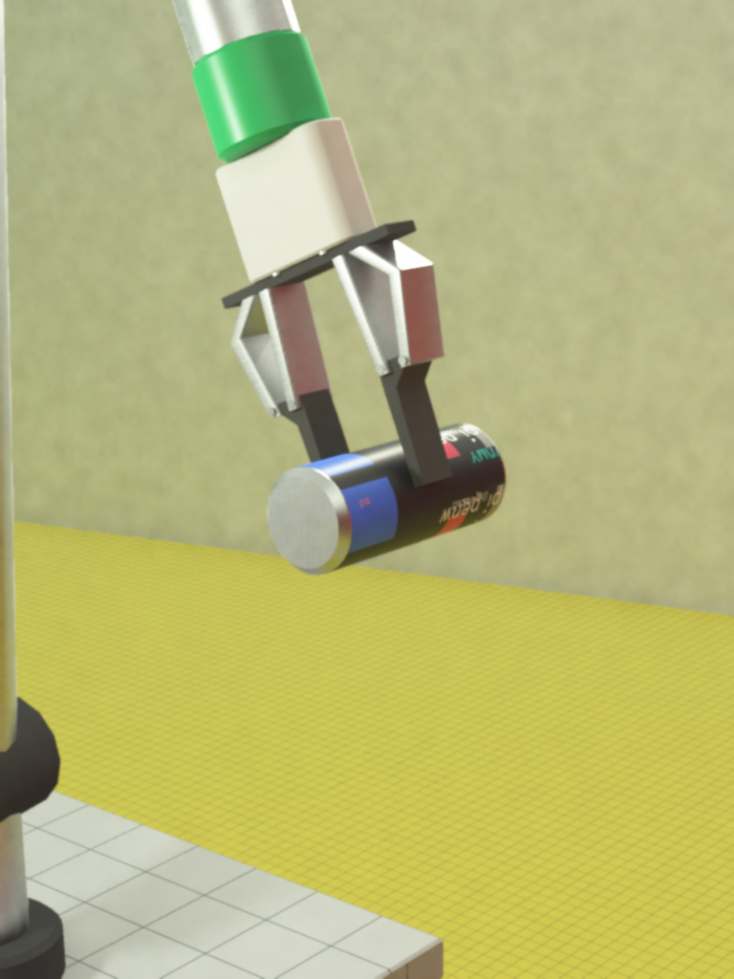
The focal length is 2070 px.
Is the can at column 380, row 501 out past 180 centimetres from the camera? no
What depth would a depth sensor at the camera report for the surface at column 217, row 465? 495 centimetres, roughly.
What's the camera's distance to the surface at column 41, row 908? That's 131 centimetres.
